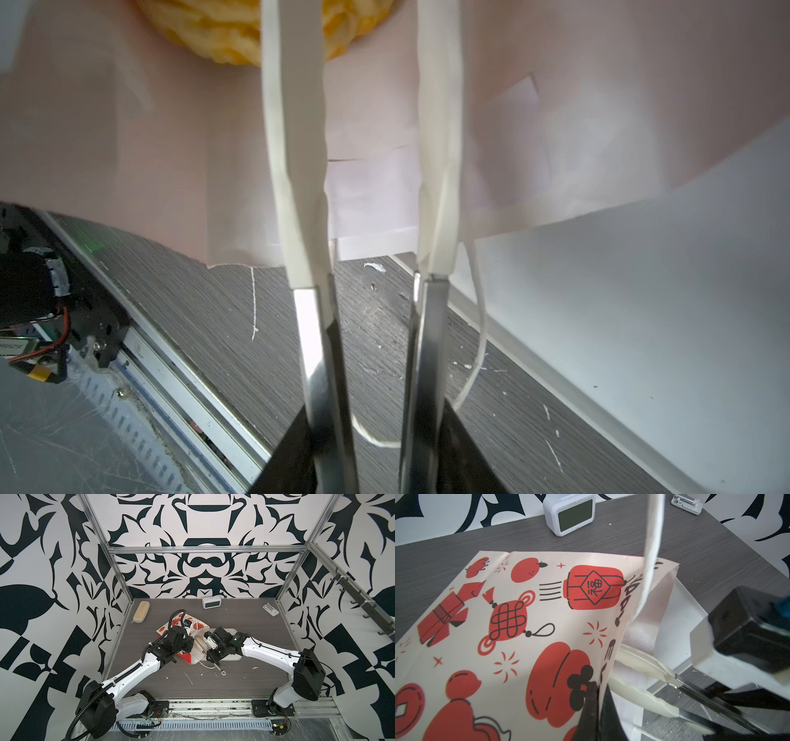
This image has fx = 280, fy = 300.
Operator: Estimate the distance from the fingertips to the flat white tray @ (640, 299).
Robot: 6.1 in
